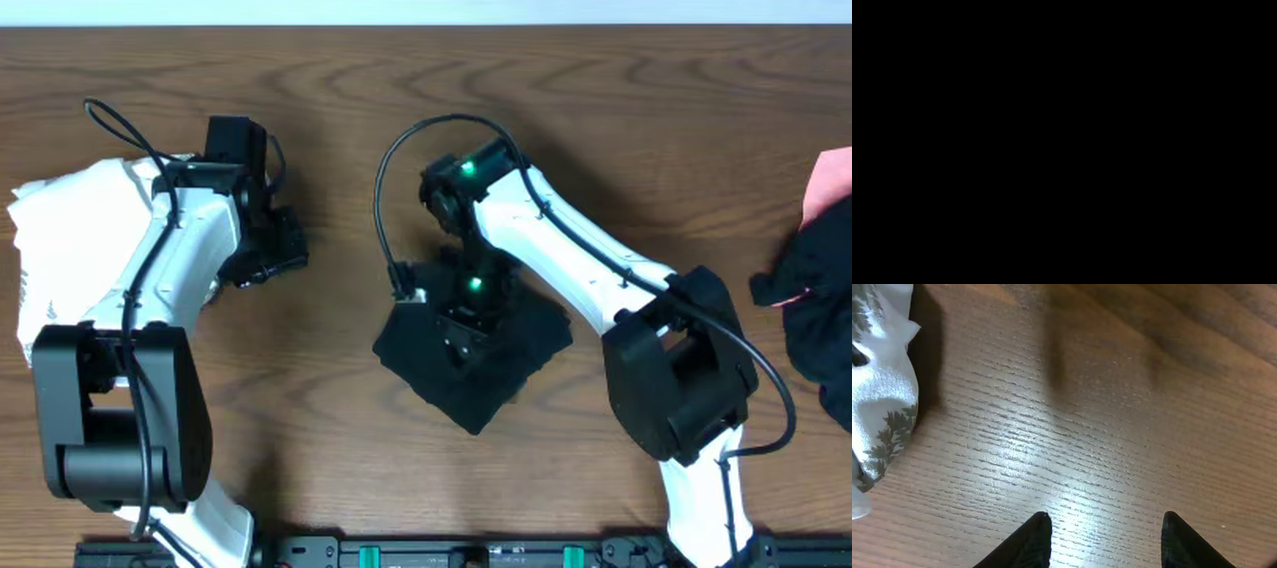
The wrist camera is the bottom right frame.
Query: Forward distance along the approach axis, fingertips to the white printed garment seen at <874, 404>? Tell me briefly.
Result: 0.018 m or so.
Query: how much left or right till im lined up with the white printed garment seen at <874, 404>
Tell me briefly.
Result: That's 0.080 m left.
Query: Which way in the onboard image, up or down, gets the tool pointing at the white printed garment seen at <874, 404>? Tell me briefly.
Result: Up, as the camera sees it.
